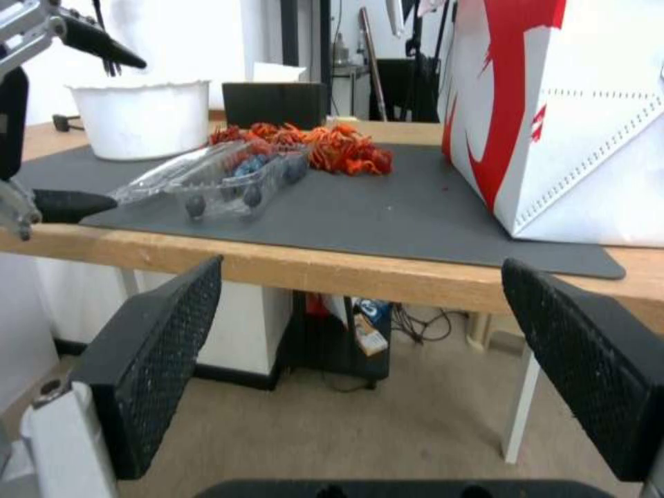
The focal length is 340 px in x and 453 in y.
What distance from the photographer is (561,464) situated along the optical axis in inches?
40.79

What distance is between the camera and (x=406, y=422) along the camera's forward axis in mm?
1155

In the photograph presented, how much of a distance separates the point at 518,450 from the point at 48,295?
181.7 cm

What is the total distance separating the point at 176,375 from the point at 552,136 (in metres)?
0.31

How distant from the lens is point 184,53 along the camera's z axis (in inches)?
35.35

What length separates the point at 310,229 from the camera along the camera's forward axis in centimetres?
33.2

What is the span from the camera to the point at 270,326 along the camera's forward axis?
1.25m

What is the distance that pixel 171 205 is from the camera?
0.39 m

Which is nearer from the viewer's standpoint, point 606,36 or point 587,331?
point 587,331

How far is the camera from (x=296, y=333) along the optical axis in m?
1.40

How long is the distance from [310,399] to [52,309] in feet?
3.67

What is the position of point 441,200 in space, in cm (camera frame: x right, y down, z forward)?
(12.7, -4.6, 39.2)

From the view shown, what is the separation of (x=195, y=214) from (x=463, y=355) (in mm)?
1305

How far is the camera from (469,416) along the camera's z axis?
117.2cm

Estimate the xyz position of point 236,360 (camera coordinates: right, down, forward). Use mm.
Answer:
(-367, 305, 1276)

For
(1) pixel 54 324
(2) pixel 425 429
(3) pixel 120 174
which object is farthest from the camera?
(1) pixel 54 324

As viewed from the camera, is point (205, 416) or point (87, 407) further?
point (205, 416)

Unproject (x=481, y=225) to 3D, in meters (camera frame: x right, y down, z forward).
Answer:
(0.149, -0.021, 0.337)

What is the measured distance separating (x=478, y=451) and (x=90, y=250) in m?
1.13

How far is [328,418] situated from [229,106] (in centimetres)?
82.9

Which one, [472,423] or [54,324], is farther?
[54,324]

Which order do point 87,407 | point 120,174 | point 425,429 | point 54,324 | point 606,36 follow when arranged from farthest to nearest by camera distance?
point 54,324
point 425,429
point 120,174
point 606,36
point 87,407

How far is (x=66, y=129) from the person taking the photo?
0.77 meters
